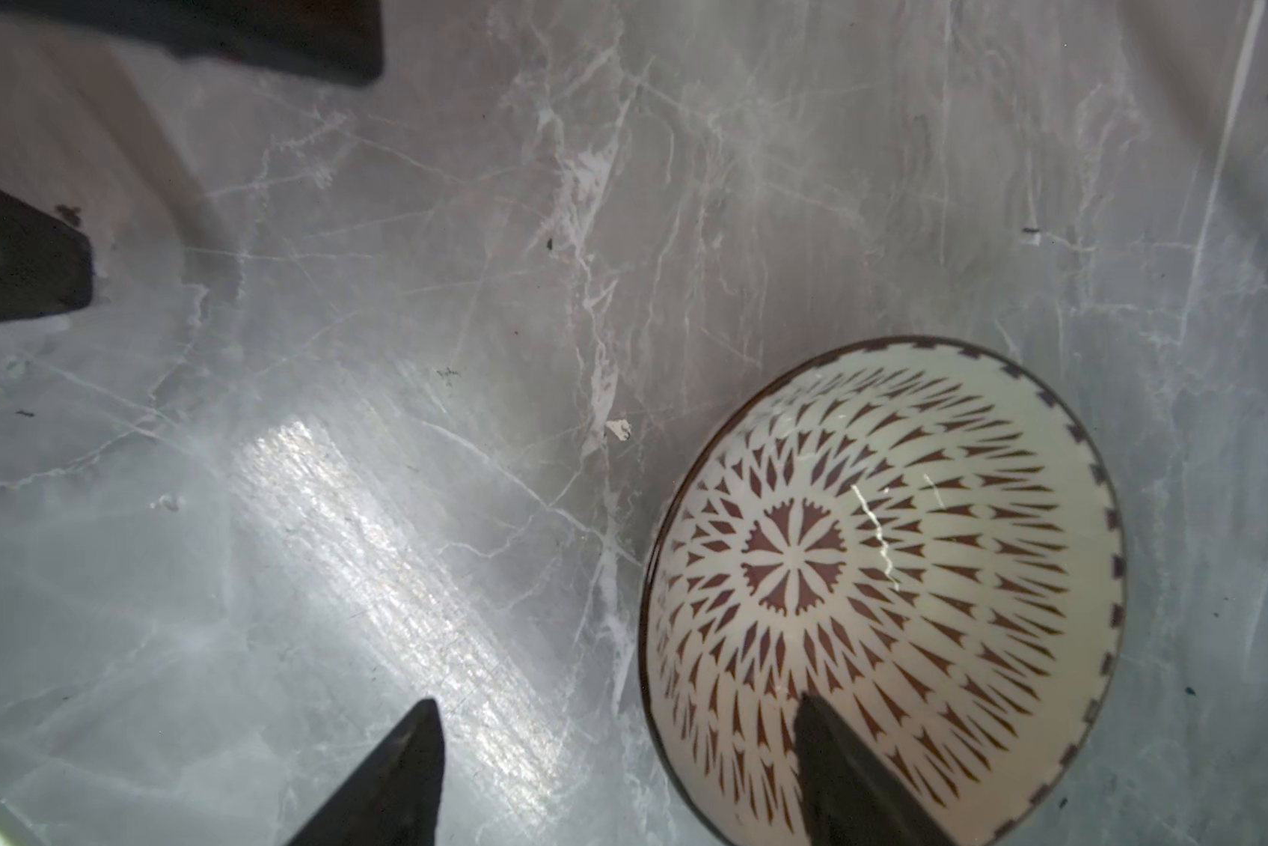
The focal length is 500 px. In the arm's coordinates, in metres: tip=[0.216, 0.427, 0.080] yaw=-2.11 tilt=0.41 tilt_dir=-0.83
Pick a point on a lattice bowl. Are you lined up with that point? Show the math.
Lattice bowl: at (888, 559)
Where the gripper would land: (589, 592)
Offset right in the image ≈ 0.089 m
Offset up in the image ≈ 0.010 m
Image right, in the arm's axes = (cos(yaw), sin(yaw)) = (cos(-2.11), sin(-2.11)) = (-0.513, -0.858)
Image up, in the arm's axes = (-sin(yaw), cos(yaw)) = (0.858, -0.513)
Move = offset right · image right + offset up · image up = 0.089 · (-0.513, -0.858) + 0.010 · (0.858, -0.513) = (-0.037, -0.081) m
Target = tip + move = (0.216, 0.427) + (-0.037, -0.081) = (0.179, 0.346) m
Distance to move = √((-0.037)² + (-0.081)²) = 0.089 m
Lined up (within 0.02 m)? 0.089 ≥ 0.02, so no
